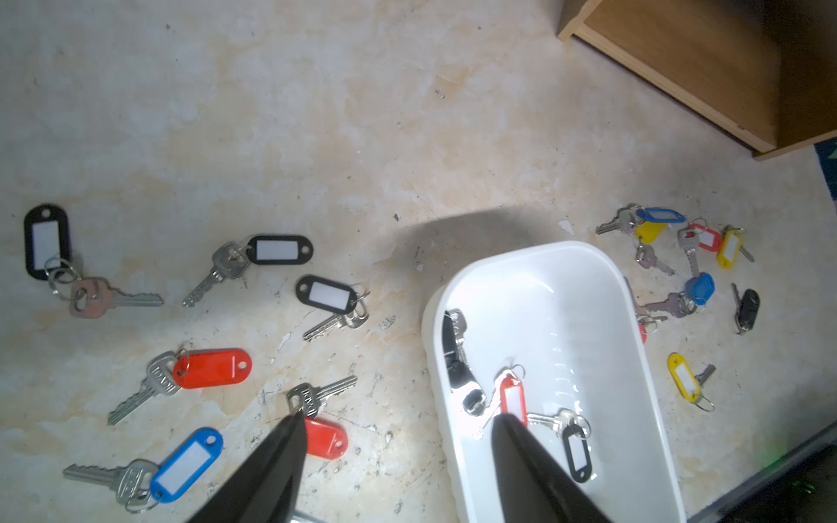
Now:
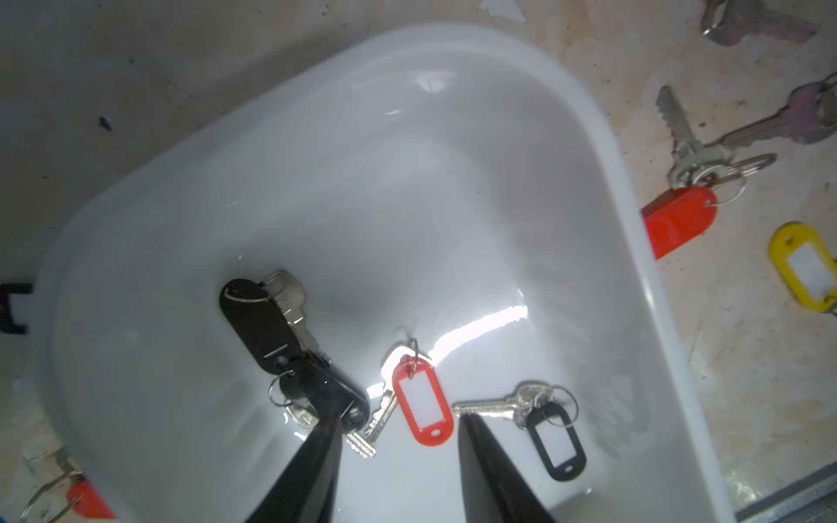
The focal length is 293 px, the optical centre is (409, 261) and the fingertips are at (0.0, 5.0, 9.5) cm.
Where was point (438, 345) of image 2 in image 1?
[526, 373]
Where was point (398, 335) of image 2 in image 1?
[507, 361]
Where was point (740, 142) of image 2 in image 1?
[652, 309]
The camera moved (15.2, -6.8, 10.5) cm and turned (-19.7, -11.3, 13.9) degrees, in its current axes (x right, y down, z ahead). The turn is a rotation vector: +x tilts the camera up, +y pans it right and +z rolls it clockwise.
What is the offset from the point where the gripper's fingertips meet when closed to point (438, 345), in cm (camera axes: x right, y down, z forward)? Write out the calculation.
Match in image 1: (526, 373)
Lens distortion: small
Corrected for the turn = (526, 373) rotated by (19.7, 11.3, -13.9) degrees = (604, 234)
Disparity in x = 604 - 438 = 166 px
Pixels from centre = 604 - 409 = 195 px
Depth = (focal length * move right - pixels from centre * move ahead) / disparity = (293 * 15.2 - 195 * 10.5) / 166 = (4453.6 - 2047.5) / 166 = 2406.1 / 166 = 14.5 cm
Right of the camera ≈ 1.5 cm
Down from the camera ≈ 3.9 cm
From the fingertips = (right, down, depth) - fingertips = (1.5, 3.9, 14.5) - (0.0, 5.0, 9.5) = (1.5, -1.1, 5.0) cm
Between the fingers? no
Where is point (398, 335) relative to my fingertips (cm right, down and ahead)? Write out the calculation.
Match in image 1: (507, 361)
Lens distortion: small
Corrected for the turn = (507, 361) rotated by (19.7, 11.3, -13.9) degrees = (581, 227)
Disparity in x = 581 - 398 = 183 px
Pixels from centre = 581 - 409 = 172 px
Depth = (focal length * move right - pixels from centre * move ahead) / disparity = (293 * 15.2 - 172 * 10.5) / 183 = (4453.6 - 1806) / 183 = 2647.6 / 183 = 14.5 cm
Right of the camera ≈ -0.5 cm
Down from the camera ≈ 3.4 cm
From the fingertips = (right, down, depth) - fingertips = (-0.5, 3.4, 14.5) - (0.0, 5.0, 9.5) = (-0.5, -1.6, 5.0) cm
Between the fingers? no
